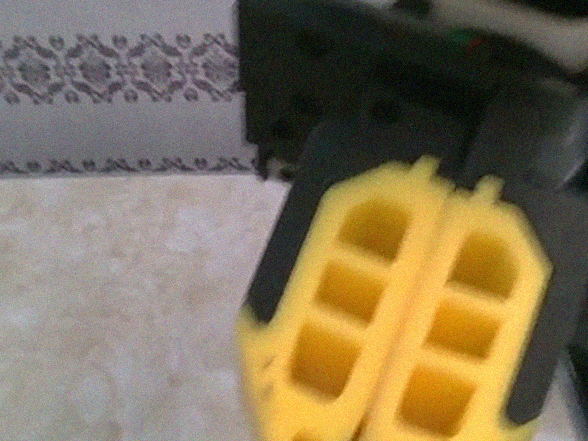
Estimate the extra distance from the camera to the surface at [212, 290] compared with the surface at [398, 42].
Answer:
about 39.8cm
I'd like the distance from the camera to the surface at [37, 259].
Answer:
about 56.5cm
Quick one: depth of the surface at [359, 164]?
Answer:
about 11.8cm
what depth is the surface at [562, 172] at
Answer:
about 11.4cm
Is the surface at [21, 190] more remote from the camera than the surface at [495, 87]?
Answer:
yes
